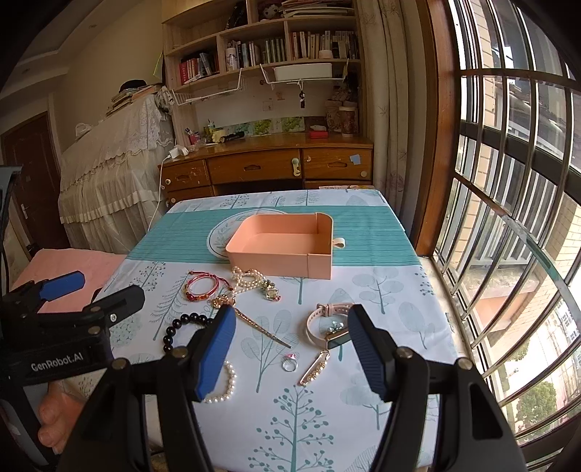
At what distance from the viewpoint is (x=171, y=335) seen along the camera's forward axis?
0.272 m

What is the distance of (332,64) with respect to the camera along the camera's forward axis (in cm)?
86.4

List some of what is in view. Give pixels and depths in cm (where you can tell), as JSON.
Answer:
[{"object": "red cord bracelet", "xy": [203, 287]}, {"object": "empty peach box", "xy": [283, 245], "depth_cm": 42.9}, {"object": "ring", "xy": [289, 362]}, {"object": "pink watch", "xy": [329, 325], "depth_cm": 28.0}, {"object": "black bead bracelet", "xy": [183, 327]}, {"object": "gold clip", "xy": [314, 369], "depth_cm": 23.2}]

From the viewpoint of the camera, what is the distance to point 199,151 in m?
1.115

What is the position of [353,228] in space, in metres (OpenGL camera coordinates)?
(0.132, 0.046, -0.460)

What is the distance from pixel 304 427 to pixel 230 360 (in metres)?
0.124

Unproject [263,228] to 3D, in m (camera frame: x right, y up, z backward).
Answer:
(-0.059, 0.045, -0.465)

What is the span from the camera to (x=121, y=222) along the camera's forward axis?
1224 mm

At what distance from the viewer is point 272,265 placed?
353 millimetres

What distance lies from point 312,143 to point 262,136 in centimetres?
52.7

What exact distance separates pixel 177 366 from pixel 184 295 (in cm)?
31.4

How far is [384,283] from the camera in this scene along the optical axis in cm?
32.8

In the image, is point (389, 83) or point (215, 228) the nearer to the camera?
point (215, 228)

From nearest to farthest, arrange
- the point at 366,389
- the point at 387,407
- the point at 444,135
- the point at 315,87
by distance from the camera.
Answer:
the point at 387,407 < the point at 366,389 < the point at 444,135 < the point at 315,87

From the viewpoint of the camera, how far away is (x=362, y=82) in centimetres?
91.3

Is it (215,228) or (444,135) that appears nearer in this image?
(215,228)

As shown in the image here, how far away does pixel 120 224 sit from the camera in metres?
1.237

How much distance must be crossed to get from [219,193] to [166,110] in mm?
718
